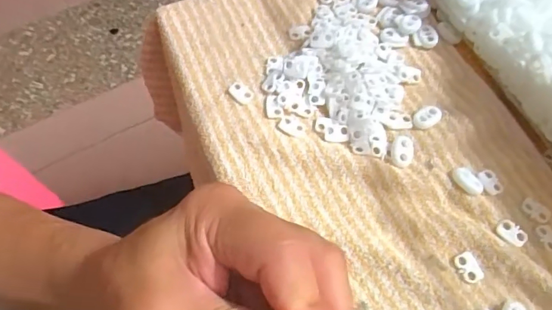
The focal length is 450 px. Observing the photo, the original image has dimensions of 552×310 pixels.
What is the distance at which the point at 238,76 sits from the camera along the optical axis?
0.344m

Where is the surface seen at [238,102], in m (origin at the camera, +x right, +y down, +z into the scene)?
(-0.028, -0.039, 0.332)

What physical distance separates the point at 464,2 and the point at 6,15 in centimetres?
162.5

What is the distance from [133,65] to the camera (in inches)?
37.70

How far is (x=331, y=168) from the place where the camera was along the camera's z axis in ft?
1.015

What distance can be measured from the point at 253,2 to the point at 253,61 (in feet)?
0.198

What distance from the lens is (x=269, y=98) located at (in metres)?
0.334

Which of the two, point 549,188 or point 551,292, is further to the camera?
point 549,188

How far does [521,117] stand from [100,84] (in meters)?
0.824

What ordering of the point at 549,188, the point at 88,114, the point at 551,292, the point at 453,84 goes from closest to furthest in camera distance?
1. the point at 551,292
2. the point at 549,188
3. the point at 453,84
4. the point at 88,114

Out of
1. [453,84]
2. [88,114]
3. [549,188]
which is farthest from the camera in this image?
[88,114]

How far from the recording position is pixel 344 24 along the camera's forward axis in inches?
14.22

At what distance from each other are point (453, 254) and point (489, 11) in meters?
0.184

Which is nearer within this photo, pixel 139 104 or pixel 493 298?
pixel 493 298

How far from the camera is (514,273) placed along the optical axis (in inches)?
11.06

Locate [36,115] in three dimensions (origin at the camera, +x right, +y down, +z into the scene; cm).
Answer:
(-48.0, -7.8, 89.8)

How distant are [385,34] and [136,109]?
654 millimetres

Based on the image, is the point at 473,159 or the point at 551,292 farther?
the point at 473,159

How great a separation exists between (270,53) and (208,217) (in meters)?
0.216

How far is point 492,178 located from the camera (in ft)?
1.022

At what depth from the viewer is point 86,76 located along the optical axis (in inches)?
37.07

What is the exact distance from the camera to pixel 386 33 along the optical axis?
362mm

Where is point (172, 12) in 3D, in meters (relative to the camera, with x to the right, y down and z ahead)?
(-0.086, -0.118, 0.371)
